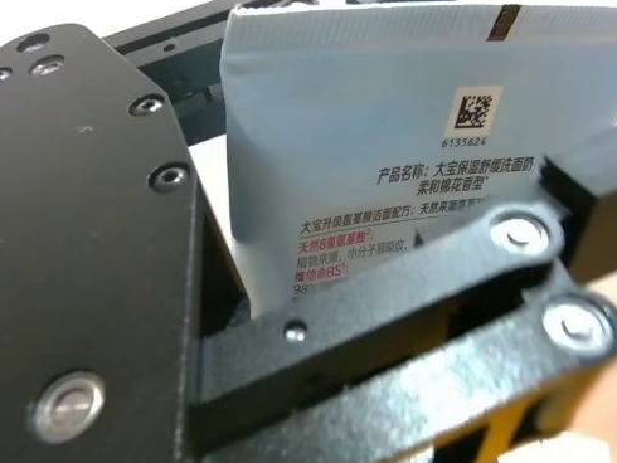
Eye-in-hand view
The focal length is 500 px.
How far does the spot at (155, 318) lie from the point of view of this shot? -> Roughly 6.5 cm
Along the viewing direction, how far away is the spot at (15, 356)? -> Roughly 6.3 cm
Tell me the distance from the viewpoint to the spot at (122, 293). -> Roughly 6.8 cm
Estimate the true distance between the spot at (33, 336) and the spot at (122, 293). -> Roughly 1.3 cm
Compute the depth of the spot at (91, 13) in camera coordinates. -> Roughly 42.8 cm
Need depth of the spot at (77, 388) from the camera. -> Roughly 6.0 cm
